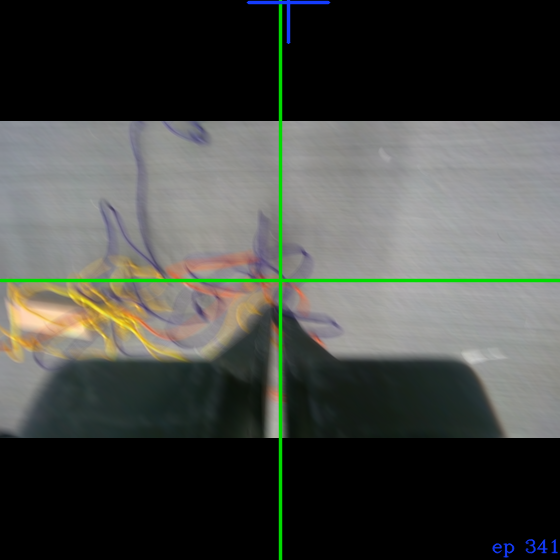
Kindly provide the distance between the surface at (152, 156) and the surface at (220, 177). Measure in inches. 2.1 in
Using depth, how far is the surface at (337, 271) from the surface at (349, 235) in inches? 1.1 in
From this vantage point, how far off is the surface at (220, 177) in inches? 8.1 in
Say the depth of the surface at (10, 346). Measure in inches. 11.0 in
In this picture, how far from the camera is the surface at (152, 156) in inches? 8.2 in
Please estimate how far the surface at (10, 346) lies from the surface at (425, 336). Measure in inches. 15.0 in
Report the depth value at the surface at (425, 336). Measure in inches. 8.5 in
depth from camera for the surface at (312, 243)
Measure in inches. 8.2 in
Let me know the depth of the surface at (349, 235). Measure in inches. 8.0 in
